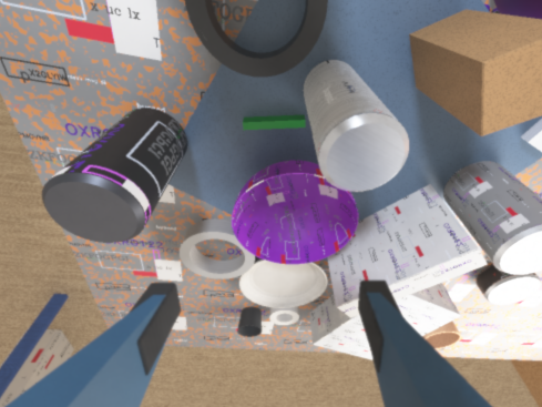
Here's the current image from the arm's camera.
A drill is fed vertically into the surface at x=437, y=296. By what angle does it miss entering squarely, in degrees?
Around 90 degrees.
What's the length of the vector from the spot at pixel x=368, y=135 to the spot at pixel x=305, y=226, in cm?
Around 21.9 cm.
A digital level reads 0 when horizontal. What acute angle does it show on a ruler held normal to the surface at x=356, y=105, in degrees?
Around 0 degrees.
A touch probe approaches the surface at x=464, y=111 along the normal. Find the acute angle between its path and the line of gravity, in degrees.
Around 90 degrees.
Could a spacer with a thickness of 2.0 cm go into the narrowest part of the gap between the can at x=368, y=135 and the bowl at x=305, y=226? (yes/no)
Yes.
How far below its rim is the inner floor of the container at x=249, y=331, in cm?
Around 3.3 cm.
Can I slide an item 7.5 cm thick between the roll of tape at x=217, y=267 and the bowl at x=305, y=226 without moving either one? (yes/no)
No.
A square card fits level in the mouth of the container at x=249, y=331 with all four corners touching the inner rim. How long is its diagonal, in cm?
Around 4.2 cm.
